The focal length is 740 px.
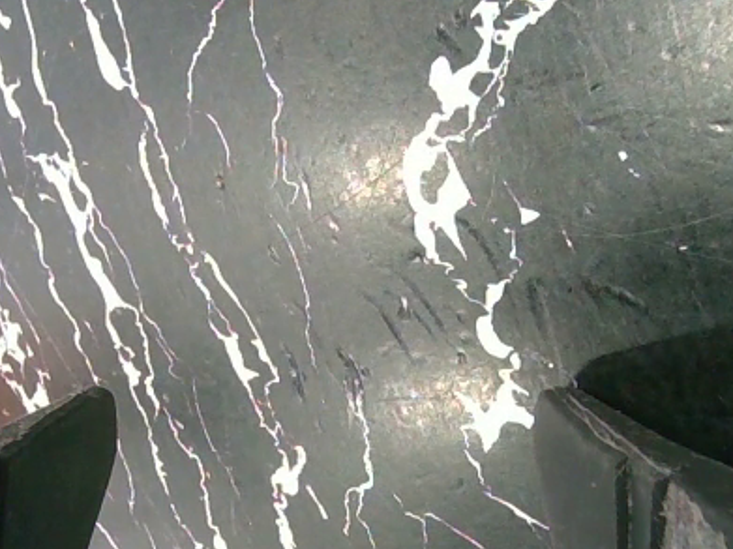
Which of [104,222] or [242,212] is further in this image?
[104,222]

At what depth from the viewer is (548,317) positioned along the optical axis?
0.15 m

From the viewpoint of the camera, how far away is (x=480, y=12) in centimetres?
14.1

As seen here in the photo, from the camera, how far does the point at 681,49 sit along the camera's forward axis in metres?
0.12

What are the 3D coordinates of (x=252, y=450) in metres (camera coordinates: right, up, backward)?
(-0.036, -0.055, -0.226)

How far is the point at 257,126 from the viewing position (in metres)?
0.19

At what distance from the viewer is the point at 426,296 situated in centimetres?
16.6

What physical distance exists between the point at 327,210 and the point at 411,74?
1.61 inches

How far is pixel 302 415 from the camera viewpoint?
0.21 metres

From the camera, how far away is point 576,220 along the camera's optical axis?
0.14 meters

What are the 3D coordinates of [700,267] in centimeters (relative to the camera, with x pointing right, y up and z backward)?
(5.7, 0.1, -12.6)

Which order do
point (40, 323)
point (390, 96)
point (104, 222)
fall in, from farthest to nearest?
point (40, 323) → point (104, 222) → point (390, 96)

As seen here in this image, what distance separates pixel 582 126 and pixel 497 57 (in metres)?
0.02

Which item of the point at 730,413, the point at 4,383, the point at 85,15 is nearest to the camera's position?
the point at 730,413

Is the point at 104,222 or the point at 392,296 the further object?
the point at 104,222

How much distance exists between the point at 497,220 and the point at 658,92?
0.04 metres

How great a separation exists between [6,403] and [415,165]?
282 millimetres

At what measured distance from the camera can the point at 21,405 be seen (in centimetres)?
34.3

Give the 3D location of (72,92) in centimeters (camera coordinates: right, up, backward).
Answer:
(-9.6, 5.9, -24.3)

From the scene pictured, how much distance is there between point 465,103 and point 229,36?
0.235 feet

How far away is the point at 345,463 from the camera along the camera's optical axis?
199mm

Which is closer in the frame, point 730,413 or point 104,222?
point 730,413

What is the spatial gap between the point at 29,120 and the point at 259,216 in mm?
122
